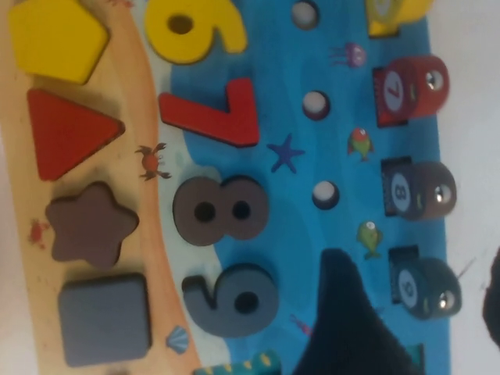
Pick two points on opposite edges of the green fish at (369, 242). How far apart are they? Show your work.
Real size ≈ 1.7 cm
Edges: (369, 221), (369, 258)
Size in pixels = 258 − 221 = 37 px
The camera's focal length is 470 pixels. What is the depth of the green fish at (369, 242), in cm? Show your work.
Distance = focal length × real size ÷ size in pixels = 470 × 1.7 ÷ 37 = 21.6 cm
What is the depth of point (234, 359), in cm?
20.3
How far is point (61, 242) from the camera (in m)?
0.19
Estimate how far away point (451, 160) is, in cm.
21.5
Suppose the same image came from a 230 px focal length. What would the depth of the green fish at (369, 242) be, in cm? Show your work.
Distance = focal length × real size ÷ size in pixels = 230 × 1.7 ÷ 37 = 10.6 cm
